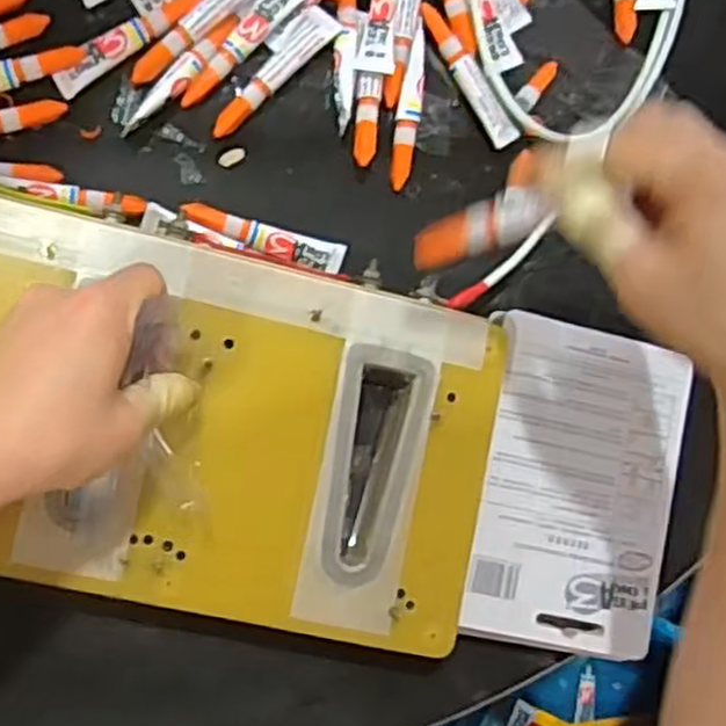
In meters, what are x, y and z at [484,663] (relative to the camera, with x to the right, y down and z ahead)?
(0.062, 0.159, 0.443)

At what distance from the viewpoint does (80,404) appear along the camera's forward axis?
0.29 metres

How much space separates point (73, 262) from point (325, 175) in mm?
145

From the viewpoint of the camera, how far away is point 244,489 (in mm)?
387

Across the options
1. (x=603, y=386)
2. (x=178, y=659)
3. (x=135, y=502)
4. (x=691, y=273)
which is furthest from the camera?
(x=603, y=386)

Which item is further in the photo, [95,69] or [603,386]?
[603,386]

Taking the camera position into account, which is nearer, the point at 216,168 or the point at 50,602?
the point at 50,602

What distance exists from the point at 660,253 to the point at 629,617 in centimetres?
21.9

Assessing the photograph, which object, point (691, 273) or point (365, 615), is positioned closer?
point (691, 273)

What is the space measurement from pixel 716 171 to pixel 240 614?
0.26 meters

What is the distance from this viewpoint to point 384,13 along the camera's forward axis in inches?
17.87

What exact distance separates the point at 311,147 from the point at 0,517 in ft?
0.80

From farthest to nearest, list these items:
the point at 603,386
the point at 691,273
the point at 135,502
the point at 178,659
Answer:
the point at 603,386 → the point at 178,659 → the point at 135,502 → the point at 691,273

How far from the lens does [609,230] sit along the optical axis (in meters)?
0.33

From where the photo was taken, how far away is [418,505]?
41.0cm

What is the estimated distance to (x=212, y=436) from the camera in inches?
15.17

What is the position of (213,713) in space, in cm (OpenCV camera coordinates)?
(-7.6, 17.9, 41.3)

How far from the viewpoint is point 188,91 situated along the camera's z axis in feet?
1.40

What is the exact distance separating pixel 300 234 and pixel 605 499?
210 millimetres

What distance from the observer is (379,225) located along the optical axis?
17.96 inches

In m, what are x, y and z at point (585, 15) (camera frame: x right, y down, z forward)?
(0.124, -0.197, 0.509)

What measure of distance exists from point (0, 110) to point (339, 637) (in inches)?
11.83

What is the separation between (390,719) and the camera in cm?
43.5
